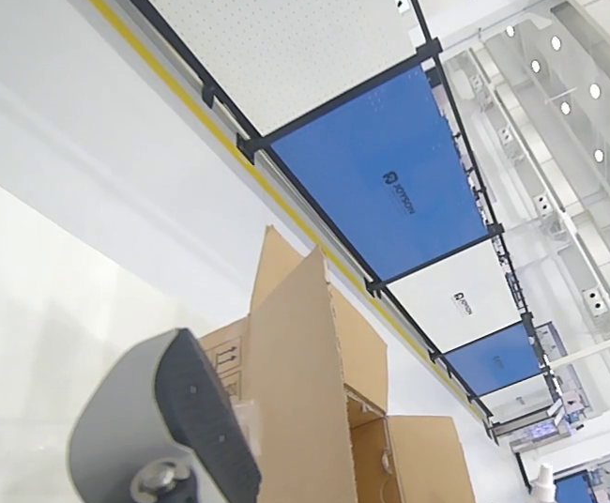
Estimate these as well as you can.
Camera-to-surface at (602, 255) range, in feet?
Looking through the camera, the surface at (602, 255) is about 20.8 ft away.
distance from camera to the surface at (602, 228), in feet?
The camera is separated from the surface at (602, 228) by 21.3 ft.
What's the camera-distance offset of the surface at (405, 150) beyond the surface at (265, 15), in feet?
The difference in camera distance, the surface at (405, 150) minus the surface at (265, 15), is 1.6 ft.
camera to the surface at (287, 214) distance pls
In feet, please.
The camera depth at the surface at (287, 214) is 9.5 ft.
